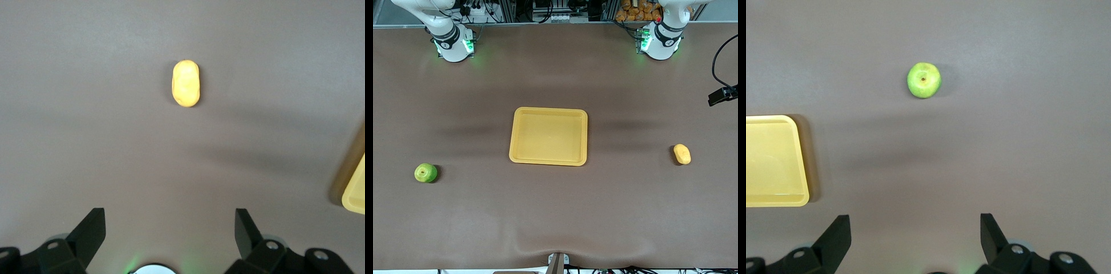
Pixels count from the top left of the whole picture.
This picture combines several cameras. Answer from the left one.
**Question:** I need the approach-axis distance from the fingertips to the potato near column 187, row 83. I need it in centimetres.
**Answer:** 26.1 cm along the approach axis.

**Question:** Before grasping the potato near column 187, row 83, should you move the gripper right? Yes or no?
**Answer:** Yes

